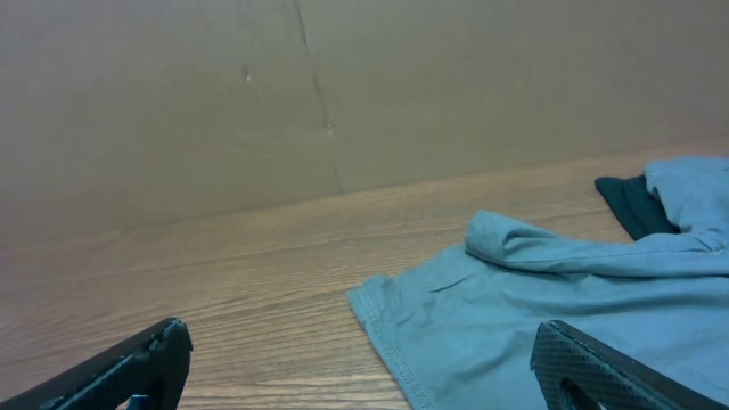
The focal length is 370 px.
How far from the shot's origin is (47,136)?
2.040ft

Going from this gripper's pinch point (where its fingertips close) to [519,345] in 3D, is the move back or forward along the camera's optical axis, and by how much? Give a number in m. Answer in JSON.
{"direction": "forward", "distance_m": 0.190}

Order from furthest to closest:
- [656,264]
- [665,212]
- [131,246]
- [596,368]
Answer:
[131,246] > [665,212] > [656,264] > [596,368]

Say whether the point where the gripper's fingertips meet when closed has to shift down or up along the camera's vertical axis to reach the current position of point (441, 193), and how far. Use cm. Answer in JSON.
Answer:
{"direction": "up", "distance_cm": 5.1}

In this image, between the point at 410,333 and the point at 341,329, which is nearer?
the point at 410,333

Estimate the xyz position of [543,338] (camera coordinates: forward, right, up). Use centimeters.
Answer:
(9.1, 4.5, -3.4)

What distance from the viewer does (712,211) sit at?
356 millimetres

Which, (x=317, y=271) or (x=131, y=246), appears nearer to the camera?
(x=317, y=271)

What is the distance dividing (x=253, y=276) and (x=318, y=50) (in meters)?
0.330

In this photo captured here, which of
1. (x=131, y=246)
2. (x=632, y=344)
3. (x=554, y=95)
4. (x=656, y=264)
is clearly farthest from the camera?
(x=131, y=246)

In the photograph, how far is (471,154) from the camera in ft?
1.948

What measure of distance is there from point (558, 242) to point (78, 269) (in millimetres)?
693

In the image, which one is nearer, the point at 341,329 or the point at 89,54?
the point at 341,329

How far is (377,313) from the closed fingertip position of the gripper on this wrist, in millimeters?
268

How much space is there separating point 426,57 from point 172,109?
40.4cm

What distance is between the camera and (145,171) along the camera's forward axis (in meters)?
0.644

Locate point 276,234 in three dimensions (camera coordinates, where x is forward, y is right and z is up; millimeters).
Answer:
(559, -128, -46)

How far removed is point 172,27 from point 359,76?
0.913 feet

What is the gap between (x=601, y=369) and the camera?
0.070m

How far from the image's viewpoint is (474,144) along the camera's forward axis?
0.586 metres

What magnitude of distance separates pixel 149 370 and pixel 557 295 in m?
0.328

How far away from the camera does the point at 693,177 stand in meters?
0.424

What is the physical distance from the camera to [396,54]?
20.92 inches

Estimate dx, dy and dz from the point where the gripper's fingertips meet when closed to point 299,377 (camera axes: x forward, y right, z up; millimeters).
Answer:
(219, -53, -114)

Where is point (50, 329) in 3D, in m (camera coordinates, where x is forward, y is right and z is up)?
(0.453, -0.384, -0.156)

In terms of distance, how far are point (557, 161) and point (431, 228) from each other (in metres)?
0.265

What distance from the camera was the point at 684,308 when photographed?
277 millimetres
